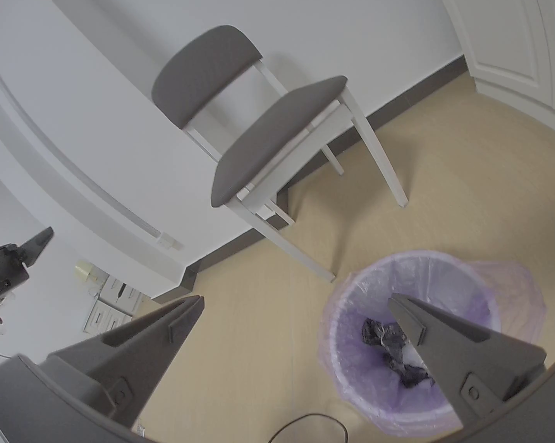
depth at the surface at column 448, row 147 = 527 mm
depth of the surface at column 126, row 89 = 528 mm
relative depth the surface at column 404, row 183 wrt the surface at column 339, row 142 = -330 mm
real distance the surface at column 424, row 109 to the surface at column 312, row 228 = 762 mm
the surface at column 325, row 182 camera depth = 928 mm
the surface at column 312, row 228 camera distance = 810 mm
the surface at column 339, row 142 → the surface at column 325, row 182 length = 226 mm
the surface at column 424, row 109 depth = 693 mm
